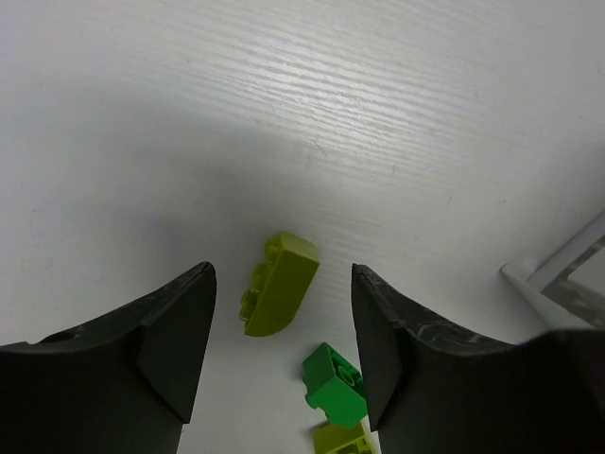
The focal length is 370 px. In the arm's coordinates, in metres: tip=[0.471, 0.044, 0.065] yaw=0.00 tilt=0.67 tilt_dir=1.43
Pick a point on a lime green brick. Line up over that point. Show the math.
Lime green brick: pixel (282, 279)
Where the gripper would land: (279, 257)
Gap right in the picture: about 0.001 m
Gap up in the picture: about -0.011 m
Picture right, in the arm's axes = (cos(yaw), sin(yaw)) = (cos(0.00), sin(0.00)) = (1.000, 0.000)
Picture up, in the arm's axes = (-sin(yaw), cos(yaw)) = (0.000, 1.000)
Move = gap right * picture right + gap up * picture up = 0.001 * (1.000, 0.000) + (-0.011) * (0.000, 1.000) = (0.001, -0.011) m
Goal = tip + move = (0.471, 0.044) + (0.001, -0.011) = (0.472, 0.033) m
Distance to move = sqrt(0.001^2 + (-0.011)^2) = 0.011 m
Lined up already (within 0.02 m)? 0.011 < 0.02, so yes
